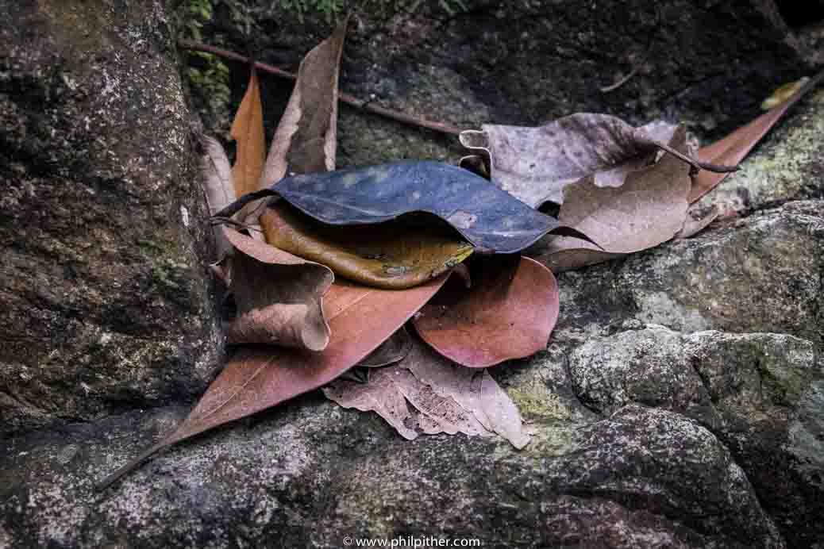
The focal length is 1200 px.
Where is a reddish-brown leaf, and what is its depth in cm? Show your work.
Pixel: (299, 366)
Endpoints: (99, 485), (448, 275)
Span in pixels = sqrt((448 - 99)**2 + (485 - 275)**2) = 407 px
Actual span ~ 12.5 cm
Distance from the camera = focal length * actual span / span in pixels = 1200 * 12.5 / 407 = 36.9 cm
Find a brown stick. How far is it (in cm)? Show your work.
Pixel: (340, 97)
Endpoints: (182, 40), (456, 134)
Span in pixels = sqrt((456 - 182)**2 + (134 - 40)**2) = 290 px
Actual span ~ 11.6 cm
Distance from the camera = focal length * actual span / span in pixels = 1200 * 11.6 / 290 = 48.0 cm
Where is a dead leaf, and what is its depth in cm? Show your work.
Pixel: (416, 195)
Endpoints: (218, 213), (584, 235)
Span in pixels = sqrt((584 - 218)**2 + (235 - 213)**2) = 367 px
Actual span ~ 12.2 cm
Distance from the camera = focal length * actual span / span in pixels = 1200 * 12.2 / 367 = 39.9 cm
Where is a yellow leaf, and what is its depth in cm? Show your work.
Pixel: (367, 247)
Endpoints: (263, 232), (468, 256)
Span in pixels = sqrt((468 - 263)**2 + (256 - 232)**2) = 206 px
Actual span ~ 6.7 cm
Distance from the camera = focal length * actual span / span in pixels = 1200 * 6.7 / 206 = 39.0 cm
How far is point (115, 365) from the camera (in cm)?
37.2
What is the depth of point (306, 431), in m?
0.365
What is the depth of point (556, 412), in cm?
37.6
